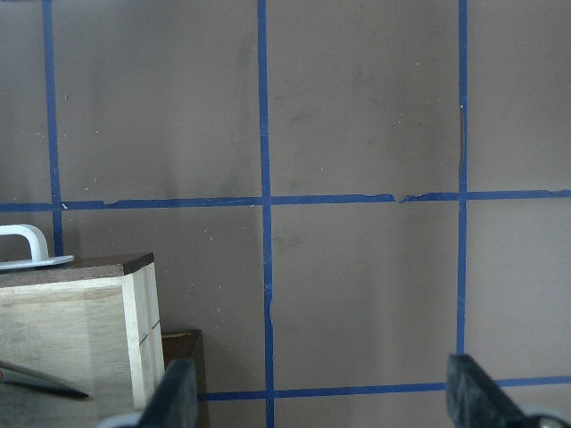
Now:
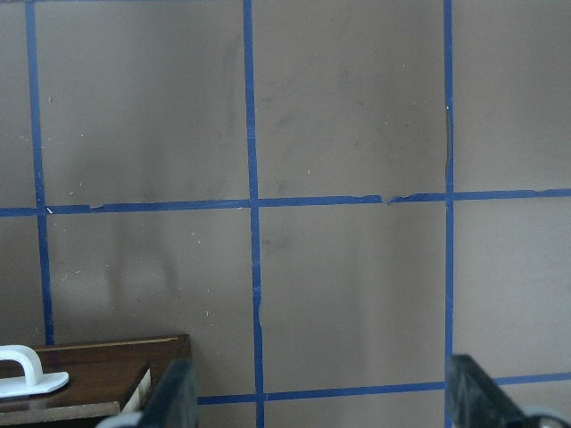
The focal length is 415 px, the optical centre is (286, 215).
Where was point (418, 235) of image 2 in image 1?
[431, 235]
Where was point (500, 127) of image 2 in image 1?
[514, 126]
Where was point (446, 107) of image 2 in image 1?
[460, 106]
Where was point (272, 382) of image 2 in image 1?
[282, 380]
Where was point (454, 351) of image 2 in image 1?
[464, 352]
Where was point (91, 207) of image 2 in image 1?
[105, 203]
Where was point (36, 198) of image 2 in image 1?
[51, 194]
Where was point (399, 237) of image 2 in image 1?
[411, 236]
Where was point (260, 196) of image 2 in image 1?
[272, 194]
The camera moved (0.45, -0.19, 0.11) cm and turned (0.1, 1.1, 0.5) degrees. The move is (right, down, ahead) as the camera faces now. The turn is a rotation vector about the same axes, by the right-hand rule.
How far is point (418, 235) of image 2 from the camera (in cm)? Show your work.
Match in image 1: (431, 235)
Lens distortion: small
With the camera's turn undone = (431, 235) rotated by (-0.1, -1.1, -0.5) degrees = (422, 234)
Parallax in x = 422 − 418 = 4 px, too small to triangulate
Depth by eye ≈ 50.7 cm
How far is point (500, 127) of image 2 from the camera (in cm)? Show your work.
Match in image 1: (514, 126)
Lens distortion: small
With the camera's turn undone = (514, 126) rotated by (-0.1, -1.1, -0.5) degrees = (503, 126)
Parallax in x = 503 − 500 = 3 px, too small to triangulate
Depth by eye ≈ 50.3 cm
